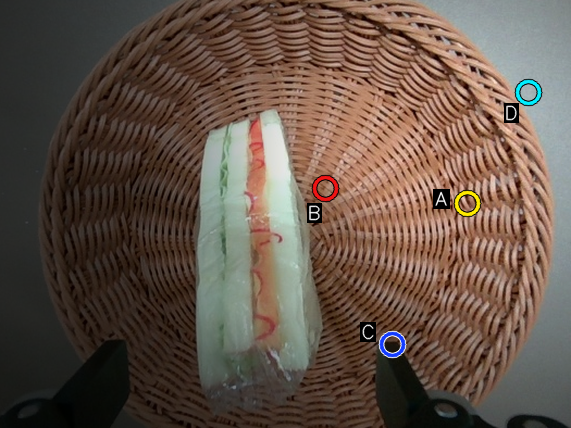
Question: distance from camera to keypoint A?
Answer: Looks like 27 centimetres.

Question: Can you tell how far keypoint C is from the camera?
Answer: Around 14 centimetres.

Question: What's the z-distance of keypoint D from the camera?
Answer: Keypoint D sits about 27 centimetres away.

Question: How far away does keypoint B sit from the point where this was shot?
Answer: I'd estimate 27 centimetres.

